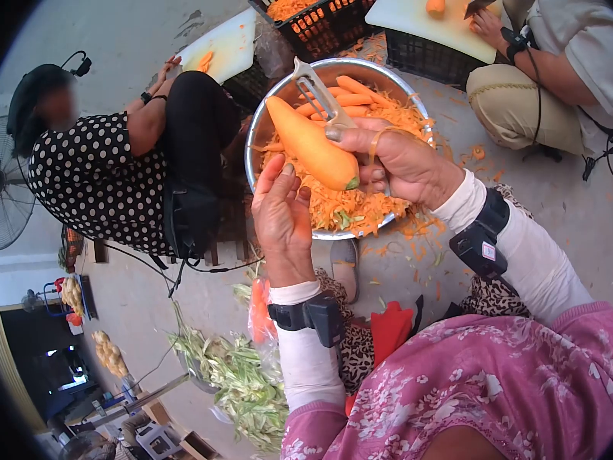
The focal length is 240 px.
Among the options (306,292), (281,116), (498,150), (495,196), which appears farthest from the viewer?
(498,150)

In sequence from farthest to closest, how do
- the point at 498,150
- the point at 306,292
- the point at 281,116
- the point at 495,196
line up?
the point at 498,150 > the point at 306,292 > the point at 281,116 > the point at 495,196

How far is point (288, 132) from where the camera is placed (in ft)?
0.732

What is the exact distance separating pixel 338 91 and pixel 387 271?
609 mm

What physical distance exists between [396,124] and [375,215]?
26.4cm

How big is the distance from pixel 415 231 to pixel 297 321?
0.530 metres

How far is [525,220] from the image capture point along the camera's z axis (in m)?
0.169

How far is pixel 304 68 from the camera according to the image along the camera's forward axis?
18.0 cm

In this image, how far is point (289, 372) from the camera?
0.924 ft

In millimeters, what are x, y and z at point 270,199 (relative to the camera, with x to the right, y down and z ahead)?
(-41, -34, 264)

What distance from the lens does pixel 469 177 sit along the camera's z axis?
18.2 centimetres

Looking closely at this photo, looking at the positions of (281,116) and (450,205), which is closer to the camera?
(450,205)

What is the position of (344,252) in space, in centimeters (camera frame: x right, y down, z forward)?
(11.5, 6.7, 70.2)

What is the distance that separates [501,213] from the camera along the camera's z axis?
0.174 meters

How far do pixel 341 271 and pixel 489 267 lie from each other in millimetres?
540

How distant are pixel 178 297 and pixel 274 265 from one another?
1085 millimetres

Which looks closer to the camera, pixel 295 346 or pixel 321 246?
pixel 295 346

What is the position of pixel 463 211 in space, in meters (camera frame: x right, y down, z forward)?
(0.153, -0.018, 0.193)

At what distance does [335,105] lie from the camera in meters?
0.200

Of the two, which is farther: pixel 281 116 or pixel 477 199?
pixel 281 116

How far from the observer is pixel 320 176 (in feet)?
0.690

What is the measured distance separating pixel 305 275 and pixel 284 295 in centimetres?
3.5

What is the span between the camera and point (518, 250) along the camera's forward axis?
17.2 cm
